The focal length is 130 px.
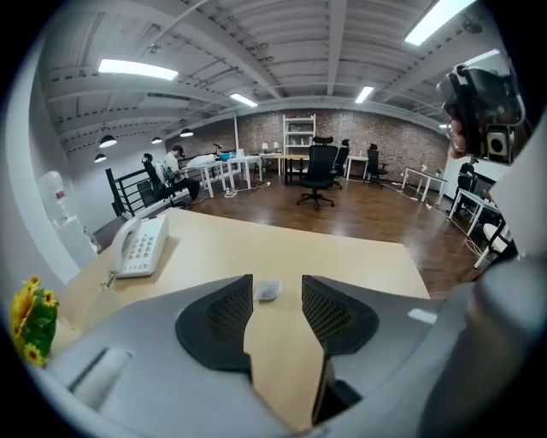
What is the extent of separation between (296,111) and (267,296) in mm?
5318

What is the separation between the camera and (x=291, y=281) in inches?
9.62

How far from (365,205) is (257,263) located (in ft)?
8.89

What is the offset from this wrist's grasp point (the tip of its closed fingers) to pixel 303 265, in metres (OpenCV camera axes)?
(0.057, 0.058, 0.166)

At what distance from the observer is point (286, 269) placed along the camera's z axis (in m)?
0.27

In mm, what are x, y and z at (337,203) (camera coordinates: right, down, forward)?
(1213, -253, 2372)

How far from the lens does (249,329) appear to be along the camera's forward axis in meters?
0.16

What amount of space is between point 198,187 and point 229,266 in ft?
8.65

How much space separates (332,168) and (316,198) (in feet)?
1.93

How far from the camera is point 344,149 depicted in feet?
8.71

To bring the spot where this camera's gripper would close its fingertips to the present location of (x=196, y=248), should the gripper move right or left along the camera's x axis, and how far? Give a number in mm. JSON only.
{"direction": "left", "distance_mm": 233}

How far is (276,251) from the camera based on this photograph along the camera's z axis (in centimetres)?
32.0

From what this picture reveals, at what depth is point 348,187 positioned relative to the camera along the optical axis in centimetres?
317.0

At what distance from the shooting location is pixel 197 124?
4.37m

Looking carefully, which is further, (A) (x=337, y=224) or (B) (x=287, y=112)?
(B) (x=287, y=112)

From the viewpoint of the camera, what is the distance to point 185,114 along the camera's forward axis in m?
3.37

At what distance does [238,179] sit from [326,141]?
10.200 ft

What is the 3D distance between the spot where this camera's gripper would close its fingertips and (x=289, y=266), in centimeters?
17.9

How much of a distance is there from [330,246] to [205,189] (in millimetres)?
3809

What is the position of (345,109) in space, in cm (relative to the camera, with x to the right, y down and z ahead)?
(241.5, -364.0, 333.9)

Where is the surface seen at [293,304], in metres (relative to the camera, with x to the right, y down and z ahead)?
(0.033, 0.157, 0.202)

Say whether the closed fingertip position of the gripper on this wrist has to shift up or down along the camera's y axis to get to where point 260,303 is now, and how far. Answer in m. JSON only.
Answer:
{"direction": "down", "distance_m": 0.104}

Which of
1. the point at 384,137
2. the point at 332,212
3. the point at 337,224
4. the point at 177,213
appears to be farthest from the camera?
the point at 384,137

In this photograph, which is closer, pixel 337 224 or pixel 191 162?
pixel 337 224

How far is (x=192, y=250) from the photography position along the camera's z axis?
1.056 feet

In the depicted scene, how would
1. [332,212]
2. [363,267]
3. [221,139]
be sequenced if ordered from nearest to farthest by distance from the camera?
[363,267] < [332,212] < [221,139]

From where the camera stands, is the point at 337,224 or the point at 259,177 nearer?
the point at 337,224
